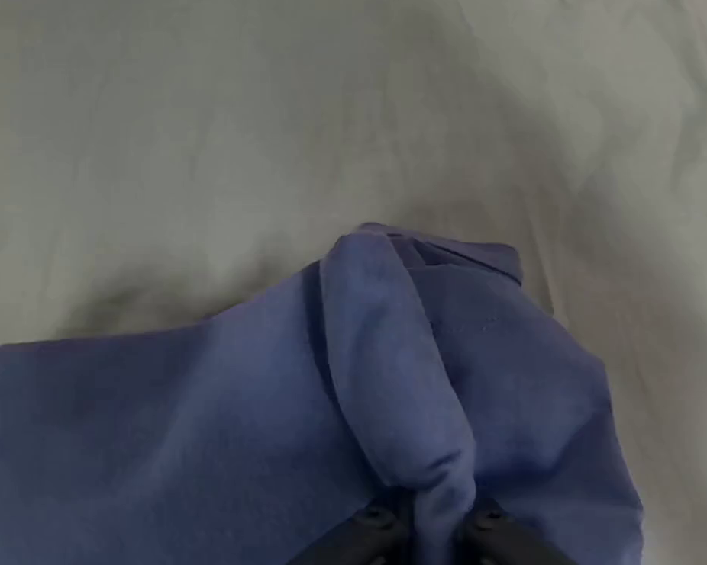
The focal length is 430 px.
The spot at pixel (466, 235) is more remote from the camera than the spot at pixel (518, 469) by 2.2 in.
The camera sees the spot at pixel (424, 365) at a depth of 4.7 in.
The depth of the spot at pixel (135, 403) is 5.2 in.
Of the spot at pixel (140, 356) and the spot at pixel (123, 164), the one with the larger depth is the spot at pixel (123, 164).
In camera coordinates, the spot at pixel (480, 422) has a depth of 4.8 in.
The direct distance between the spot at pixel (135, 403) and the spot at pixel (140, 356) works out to 0.6 in.
